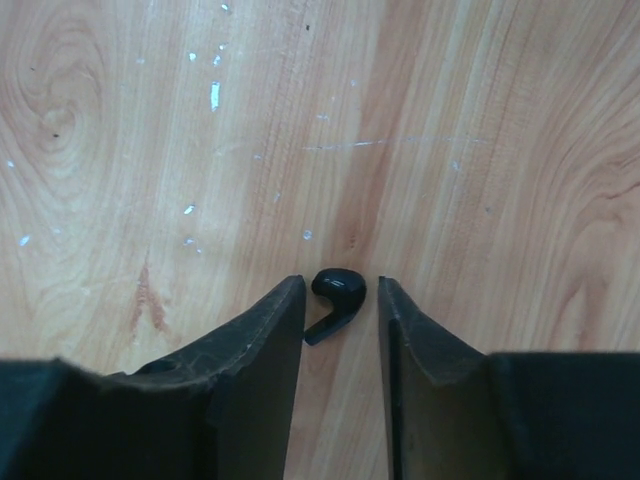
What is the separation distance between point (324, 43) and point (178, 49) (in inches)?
1.81

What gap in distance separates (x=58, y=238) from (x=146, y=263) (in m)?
0.03

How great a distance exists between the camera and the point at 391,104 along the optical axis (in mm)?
142

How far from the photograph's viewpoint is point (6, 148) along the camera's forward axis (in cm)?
14.3

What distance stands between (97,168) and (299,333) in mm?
86

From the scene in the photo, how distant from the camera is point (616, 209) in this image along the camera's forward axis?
0.491 feet

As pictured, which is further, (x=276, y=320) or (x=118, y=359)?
(x=118, y=359)

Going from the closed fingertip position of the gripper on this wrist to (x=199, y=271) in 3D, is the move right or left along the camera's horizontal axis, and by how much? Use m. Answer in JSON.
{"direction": "left", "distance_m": 0.048}

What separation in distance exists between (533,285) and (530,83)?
0.07m

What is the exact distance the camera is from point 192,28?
0.448 feet

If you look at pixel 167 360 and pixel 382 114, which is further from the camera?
pixel 382 114

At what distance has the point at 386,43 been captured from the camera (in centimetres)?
13.8

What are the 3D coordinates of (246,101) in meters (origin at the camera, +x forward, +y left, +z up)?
(0.141, 0.023, 0.045)

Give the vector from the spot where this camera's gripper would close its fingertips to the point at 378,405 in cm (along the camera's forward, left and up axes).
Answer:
(1.5, -1.6, -4.7)

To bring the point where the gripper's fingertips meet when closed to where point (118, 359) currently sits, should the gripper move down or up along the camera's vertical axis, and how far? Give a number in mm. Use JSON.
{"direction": "down", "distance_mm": 25}

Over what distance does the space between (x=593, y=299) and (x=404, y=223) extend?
0.266 feet

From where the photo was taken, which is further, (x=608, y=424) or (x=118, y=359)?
(x=118, y=359)

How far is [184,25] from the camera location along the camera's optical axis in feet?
0.45

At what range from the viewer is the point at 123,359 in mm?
158

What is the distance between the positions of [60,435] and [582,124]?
166 mm

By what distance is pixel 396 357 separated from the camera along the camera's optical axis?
0.10m

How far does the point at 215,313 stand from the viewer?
0.15m

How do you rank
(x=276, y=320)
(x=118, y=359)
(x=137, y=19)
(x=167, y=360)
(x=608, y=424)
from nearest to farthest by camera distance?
(x=608, y=424), (x=167, y=360), (x=276, y=320), (x=137, y=19), (x=118, y=359)

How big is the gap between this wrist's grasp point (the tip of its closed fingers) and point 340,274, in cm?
0.5

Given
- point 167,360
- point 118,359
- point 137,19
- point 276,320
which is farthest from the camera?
point 118,359

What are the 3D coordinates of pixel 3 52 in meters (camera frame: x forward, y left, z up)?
(0.138, 0.096, 0.057)

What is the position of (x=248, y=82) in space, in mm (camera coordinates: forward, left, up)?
(140, 23, 51)
